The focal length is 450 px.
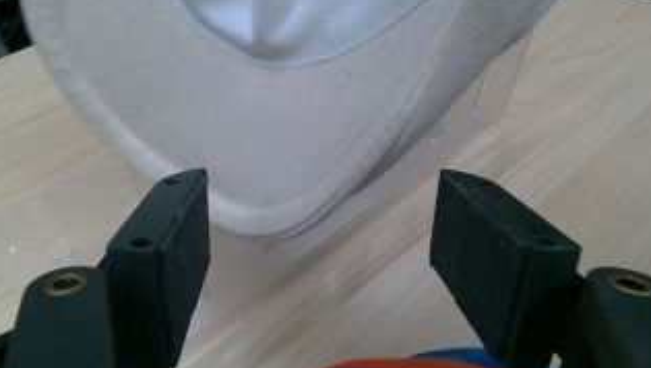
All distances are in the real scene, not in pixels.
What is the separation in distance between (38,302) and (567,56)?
15.82 inches

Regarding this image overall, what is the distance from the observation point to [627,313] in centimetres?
6.7

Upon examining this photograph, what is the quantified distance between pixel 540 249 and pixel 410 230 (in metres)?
0.18

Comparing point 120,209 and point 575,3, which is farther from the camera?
point 575,3

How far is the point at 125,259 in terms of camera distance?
72mm

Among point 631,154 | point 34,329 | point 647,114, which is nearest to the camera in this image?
point 34,329

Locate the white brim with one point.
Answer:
(269, 151)

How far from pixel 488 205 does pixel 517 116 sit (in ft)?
0.83

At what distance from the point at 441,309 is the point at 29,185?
0.874 ft

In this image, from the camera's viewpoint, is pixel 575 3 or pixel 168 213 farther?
pixel 575 3

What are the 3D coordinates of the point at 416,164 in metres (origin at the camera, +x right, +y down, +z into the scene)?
(0.053, -0.011, 0.272)

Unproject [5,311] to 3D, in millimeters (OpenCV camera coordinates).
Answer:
(-169, 67, 220)

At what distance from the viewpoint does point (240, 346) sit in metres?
0.21

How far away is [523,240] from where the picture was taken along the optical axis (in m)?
0.08

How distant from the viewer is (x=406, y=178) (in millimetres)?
271

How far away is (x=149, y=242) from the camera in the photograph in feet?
0.25

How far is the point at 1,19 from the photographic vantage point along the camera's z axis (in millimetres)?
1510

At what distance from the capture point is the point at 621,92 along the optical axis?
33.8 centimetres
